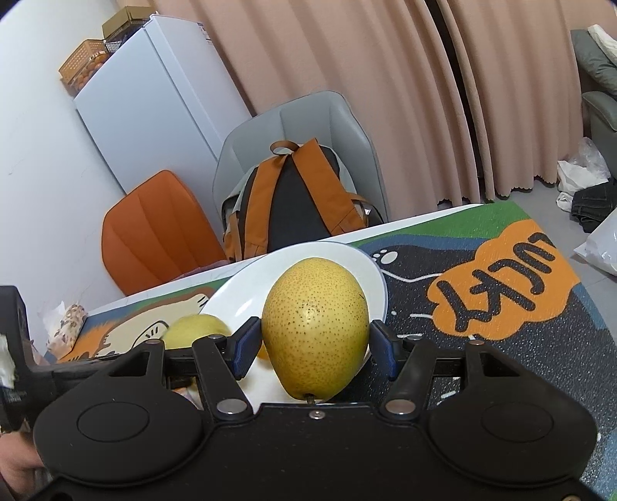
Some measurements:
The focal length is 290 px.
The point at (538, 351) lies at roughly 155 mm from the camera.
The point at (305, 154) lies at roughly 615 mm from the camera.
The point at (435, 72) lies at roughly 1029 mm from the camera.
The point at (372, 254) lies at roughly 322 mm from the camera.
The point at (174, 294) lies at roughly 448 mm from the camera.
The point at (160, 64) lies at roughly 722 mm from the camera.
